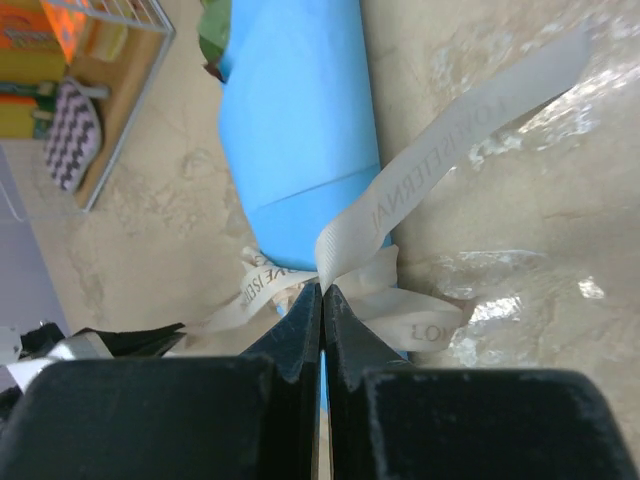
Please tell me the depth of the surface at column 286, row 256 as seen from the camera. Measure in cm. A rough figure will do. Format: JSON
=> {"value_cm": 26}
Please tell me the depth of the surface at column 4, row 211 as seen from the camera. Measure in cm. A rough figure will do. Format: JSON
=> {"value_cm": 69}
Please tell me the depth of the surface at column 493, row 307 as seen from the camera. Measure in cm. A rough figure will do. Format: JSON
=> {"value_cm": 24}
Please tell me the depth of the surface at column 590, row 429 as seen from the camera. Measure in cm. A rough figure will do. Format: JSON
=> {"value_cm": 3}
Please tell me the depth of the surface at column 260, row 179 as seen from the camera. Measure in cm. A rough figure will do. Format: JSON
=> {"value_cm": 26}
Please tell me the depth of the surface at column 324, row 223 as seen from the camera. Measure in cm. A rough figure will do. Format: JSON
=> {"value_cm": 24}
